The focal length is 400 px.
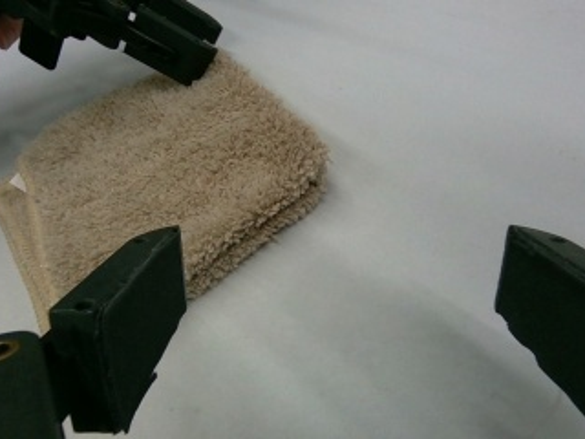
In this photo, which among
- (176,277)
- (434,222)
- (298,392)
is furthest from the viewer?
(434,222)

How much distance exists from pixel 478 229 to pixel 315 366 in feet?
0.25

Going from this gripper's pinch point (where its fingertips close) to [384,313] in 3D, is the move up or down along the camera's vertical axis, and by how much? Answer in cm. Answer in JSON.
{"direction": "down", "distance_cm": 2.5}

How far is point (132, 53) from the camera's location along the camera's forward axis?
0.20 m

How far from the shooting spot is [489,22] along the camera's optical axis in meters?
0.20

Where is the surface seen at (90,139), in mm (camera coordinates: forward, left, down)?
(200, 100, -40)

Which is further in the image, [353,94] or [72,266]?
[353,94]

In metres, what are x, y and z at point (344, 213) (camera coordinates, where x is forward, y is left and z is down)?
(0.159, -0.021, -0.003)

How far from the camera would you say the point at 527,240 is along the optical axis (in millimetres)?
82

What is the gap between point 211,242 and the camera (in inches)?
5.76

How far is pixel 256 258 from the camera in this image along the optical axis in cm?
15.6

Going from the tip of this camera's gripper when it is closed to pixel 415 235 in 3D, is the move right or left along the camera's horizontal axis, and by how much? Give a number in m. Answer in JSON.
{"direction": "right", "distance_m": 0.033}

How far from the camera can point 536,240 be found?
8.1 centimetres

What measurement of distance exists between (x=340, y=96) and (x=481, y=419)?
0.496ft

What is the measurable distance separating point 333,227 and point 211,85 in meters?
0.10

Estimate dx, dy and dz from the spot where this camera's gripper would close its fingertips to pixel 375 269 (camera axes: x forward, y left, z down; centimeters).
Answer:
(3.0, -1.8, 1.2)

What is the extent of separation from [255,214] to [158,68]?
4.13 inches

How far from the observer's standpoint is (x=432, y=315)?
128 mm

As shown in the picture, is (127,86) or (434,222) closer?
(434,222)

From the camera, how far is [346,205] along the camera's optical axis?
0.526ft

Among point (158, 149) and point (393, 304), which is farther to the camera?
point (158, 149)

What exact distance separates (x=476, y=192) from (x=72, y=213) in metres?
0.17

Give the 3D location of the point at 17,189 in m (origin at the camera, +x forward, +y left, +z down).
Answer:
(0.194, 0.133, -0.015)

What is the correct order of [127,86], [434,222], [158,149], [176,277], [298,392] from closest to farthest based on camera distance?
[176,277]
[298,392]
[434,222]
[158,149]
[127,86]

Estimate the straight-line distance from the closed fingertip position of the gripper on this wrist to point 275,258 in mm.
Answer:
47

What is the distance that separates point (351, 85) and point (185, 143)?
88 mm

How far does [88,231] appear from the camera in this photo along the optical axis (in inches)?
6.45
